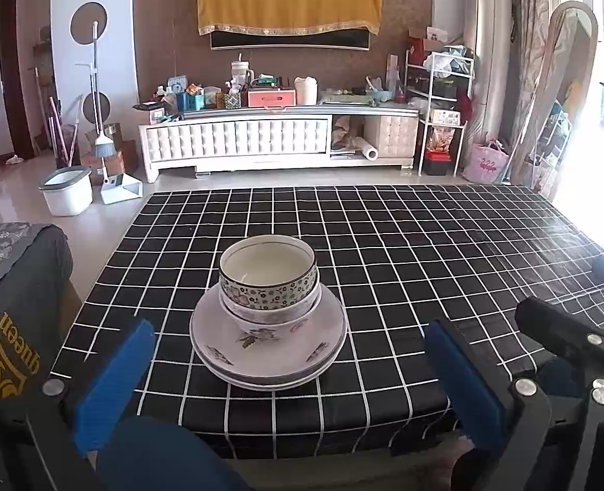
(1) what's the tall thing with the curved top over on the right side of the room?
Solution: It looks like a full-length standing mirror with an arched top.
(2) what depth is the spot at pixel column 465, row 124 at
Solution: 182.8 centimeters
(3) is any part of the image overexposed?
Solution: Yes, the far right edge is blown out by bright light.
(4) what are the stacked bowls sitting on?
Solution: They're sitting on light-colored plates on the table.
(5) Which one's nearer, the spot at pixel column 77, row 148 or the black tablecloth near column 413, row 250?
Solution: the black tablecloth near column 413, row 250
